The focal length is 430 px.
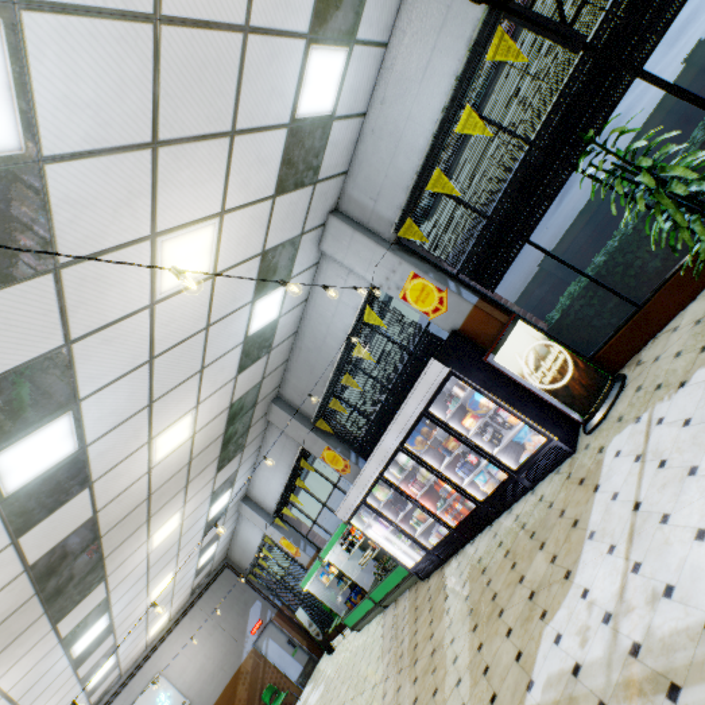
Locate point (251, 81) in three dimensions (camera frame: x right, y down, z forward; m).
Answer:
(-0.93, -2.54, 3.96)

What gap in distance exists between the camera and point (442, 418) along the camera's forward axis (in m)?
6.80

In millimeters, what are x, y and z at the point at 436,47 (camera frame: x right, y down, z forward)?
(1063, -3840, 5153)

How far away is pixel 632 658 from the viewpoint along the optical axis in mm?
2842

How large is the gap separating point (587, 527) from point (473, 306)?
3272 millimetres

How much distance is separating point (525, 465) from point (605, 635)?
125 inches

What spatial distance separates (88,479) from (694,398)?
22.7ft

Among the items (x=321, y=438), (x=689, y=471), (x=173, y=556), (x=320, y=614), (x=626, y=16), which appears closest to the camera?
(x=689, y=471)

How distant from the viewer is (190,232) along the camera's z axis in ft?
14.9

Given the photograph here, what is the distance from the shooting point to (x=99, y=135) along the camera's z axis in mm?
3139

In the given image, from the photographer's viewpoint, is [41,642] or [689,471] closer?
[689,471]

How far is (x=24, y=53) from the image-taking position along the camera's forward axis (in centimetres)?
250

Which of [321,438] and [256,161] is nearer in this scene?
[256,161]

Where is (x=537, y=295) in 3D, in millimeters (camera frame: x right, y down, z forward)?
(6464, -1998, 14504)

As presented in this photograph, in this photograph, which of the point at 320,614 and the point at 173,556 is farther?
the point at 320,614

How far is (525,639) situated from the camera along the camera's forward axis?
4213 millimetres

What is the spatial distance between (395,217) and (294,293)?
2.30 meters

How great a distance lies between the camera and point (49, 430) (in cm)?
466

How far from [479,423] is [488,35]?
5.10 meters

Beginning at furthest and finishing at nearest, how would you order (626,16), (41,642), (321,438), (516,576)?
(321,438)
(41,642)
(516,576)
(626,16)

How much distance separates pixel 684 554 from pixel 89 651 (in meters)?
11.9

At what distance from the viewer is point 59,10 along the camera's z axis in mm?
2496

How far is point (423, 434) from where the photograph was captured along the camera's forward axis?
7442mm
